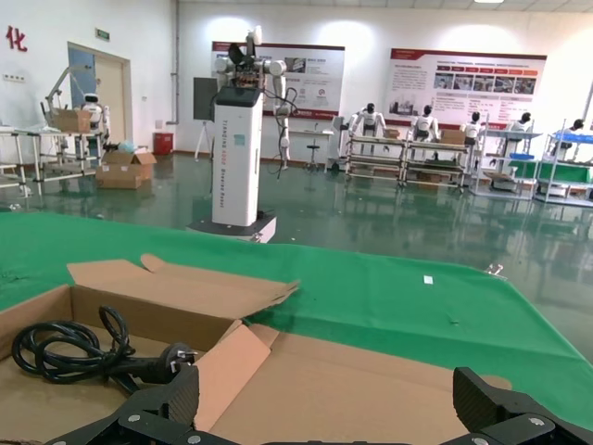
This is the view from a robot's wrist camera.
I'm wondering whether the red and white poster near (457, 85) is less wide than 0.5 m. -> Nope.
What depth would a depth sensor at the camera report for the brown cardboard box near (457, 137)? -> 6.034 m.
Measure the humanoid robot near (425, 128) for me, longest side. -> 0.641 m.
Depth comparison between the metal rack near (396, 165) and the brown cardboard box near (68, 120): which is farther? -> The metal rack.
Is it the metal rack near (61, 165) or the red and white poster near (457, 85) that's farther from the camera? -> The red and white poster.
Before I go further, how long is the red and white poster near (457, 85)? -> 2.475 m.
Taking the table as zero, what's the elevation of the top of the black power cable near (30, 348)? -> 0.064 m.
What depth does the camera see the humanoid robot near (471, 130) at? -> 5.870 m.
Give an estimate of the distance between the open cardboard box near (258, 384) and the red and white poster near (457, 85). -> 6.962 m.
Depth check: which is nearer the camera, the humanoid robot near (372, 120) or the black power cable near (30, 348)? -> The black power cable.
